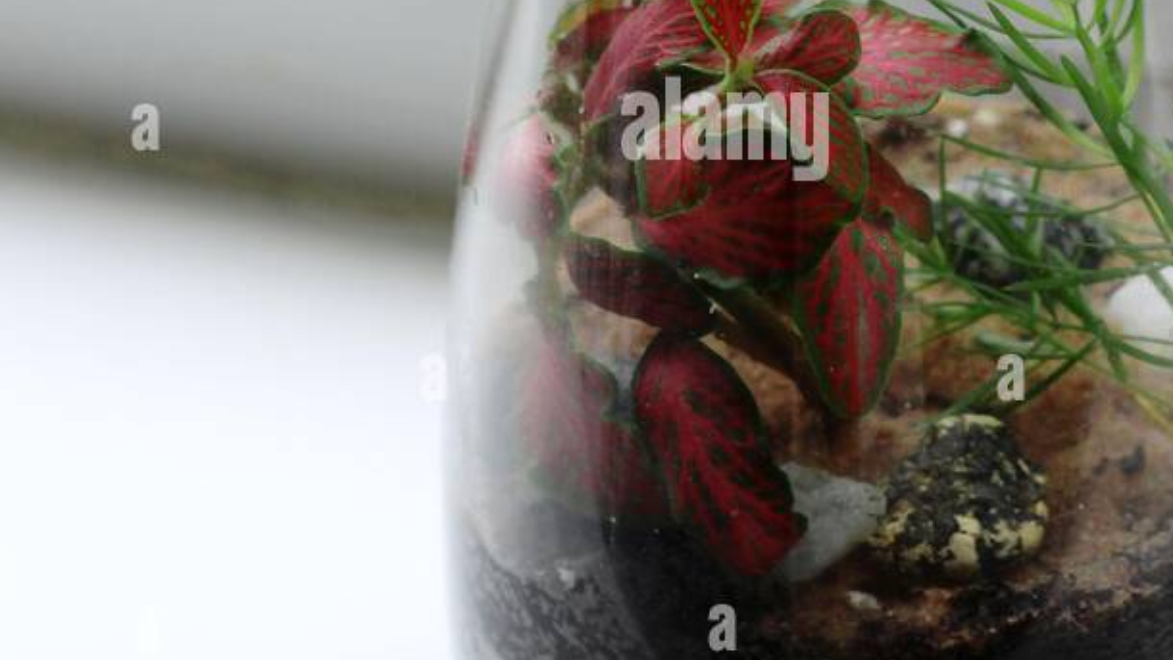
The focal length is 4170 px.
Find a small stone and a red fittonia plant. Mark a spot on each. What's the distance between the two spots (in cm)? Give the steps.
Small stone: at (962, 505), depth ≈ 44.4 cm
Red fittonia plant: at (714, 210), depth ≈ 43.3 cm
Difference across the image ≈ 4.1 cm
Depth difference = 44.4 - 43.3 = 1.1 cm
Total distance = √(difference across the image² + depth difference²) = √(4.1² + 1.1²) = 4.2 cm
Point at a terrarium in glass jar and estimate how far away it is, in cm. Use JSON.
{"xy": [877, 143], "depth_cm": 44.8}
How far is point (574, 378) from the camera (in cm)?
45.5
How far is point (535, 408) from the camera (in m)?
0.463
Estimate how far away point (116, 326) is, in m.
0.598
